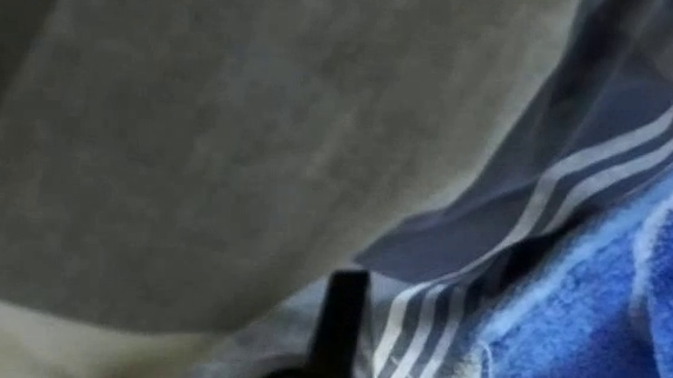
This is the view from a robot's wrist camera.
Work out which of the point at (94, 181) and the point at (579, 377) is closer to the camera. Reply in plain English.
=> The point at (94, 181), by the look of it.
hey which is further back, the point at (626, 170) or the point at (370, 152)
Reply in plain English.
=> The point at (626, 170) lies farther out.
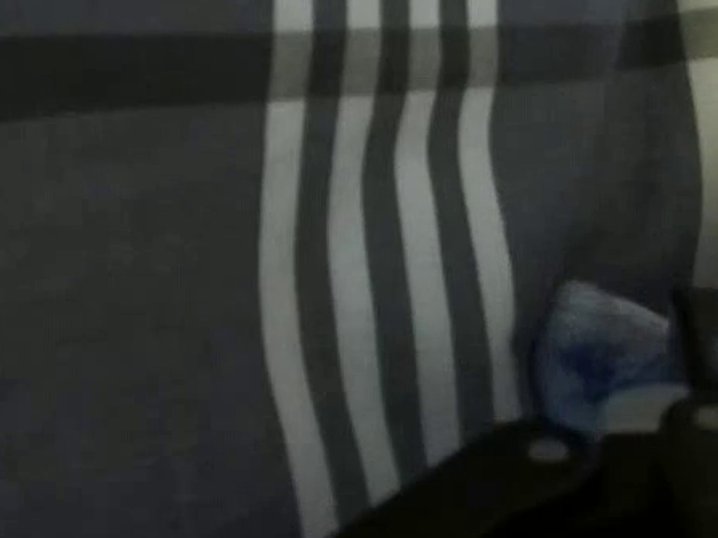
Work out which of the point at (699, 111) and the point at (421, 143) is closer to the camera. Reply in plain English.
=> The point at (421, 143), by the look of it.
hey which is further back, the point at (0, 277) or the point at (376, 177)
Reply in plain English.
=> The point at (376, 177) lies farther out.
